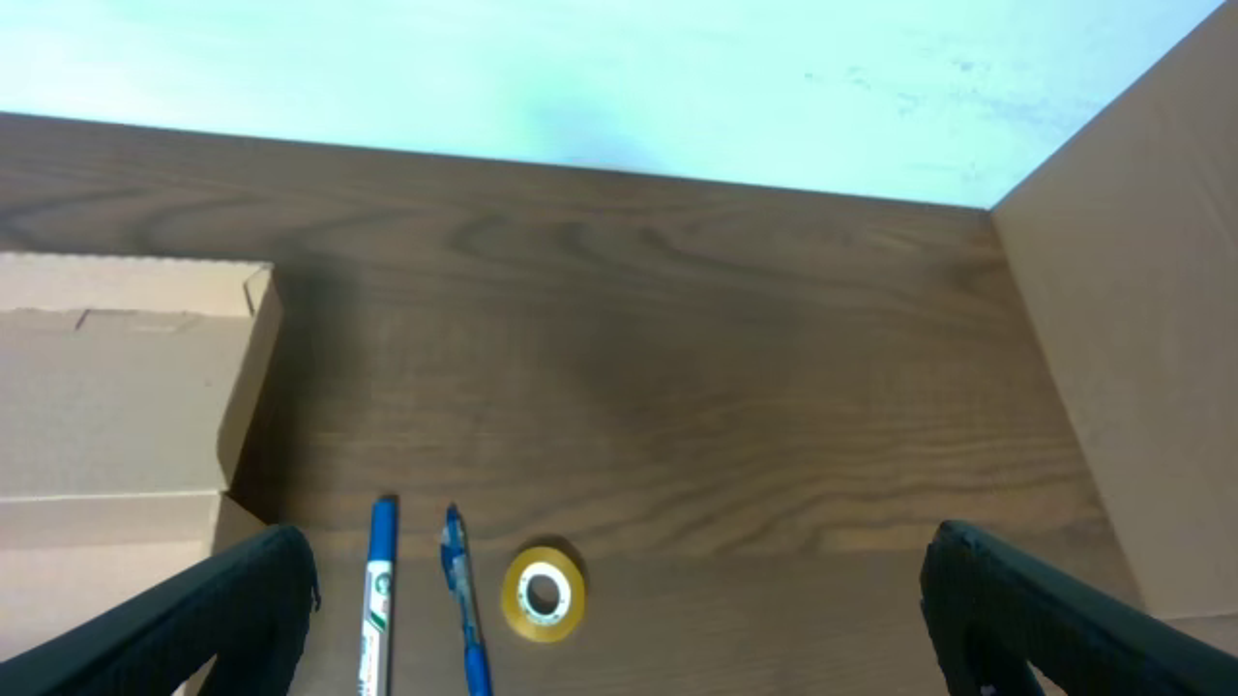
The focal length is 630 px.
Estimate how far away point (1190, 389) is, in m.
0.475
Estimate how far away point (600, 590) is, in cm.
42.5
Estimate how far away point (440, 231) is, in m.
0.530
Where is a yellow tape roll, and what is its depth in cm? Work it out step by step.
Position in the image: (544, 619)
Opposite edges: (543, 546), (543, 640)
Size in the image = 640 − 546 = 94 px
Real size ≈ 5.8 cm
Depth = focal length × real size / size in the image = 630 × 5.8 / 94 = 38.9 cm
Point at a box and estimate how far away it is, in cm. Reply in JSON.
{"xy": [136, 335], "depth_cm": 37.7}
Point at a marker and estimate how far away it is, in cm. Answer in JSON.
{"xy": [380, 567], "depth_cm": 39.4}
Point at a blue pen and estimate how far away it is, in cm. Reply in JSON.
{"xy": [453, 550], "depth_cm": 41.5}
